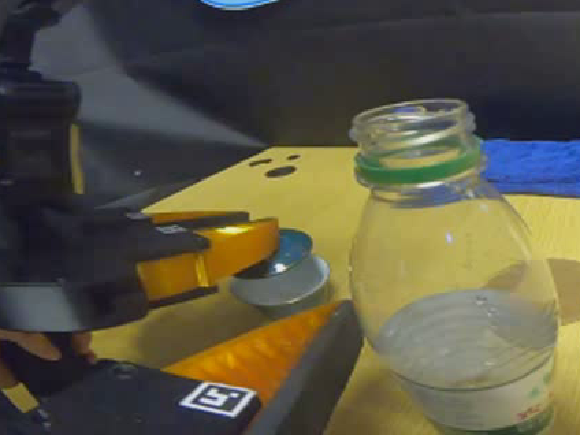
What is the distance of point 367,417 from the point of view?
0.218m

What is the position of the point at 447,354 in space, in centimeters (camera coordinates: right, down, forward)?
(4.5, 5.0, 11.7)

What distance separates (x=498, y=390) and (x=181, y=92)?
715mm

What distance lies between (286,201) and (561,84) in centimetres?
41.5

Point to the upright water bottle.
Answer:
[450,292]

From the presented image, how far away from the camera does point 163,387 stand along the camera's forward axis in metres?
0.094

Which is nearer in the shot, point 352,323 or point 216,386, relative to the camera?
point 216,386

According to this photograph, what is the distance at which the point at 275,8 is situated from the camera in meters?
0.533

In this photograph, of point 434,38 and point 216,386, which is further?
point 434,38

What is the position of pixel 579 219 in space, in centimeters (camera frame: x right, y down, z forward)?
(27.3, 0.8, 32.7)

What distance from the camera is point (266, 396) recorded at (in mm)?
97

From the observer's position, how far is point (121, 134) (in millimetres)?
752

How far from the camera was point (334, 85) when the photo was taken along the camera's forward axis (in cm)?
59.6

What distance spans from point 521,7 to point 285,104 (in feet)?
1.367

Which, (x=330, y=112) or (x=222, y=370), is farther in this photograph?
(x=330, y=112)

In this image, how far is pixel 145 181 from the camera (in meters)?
0.834

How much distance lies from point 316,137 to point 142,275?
571 millimetres

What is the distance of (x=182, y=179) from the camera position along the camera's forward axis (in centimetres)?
83.4
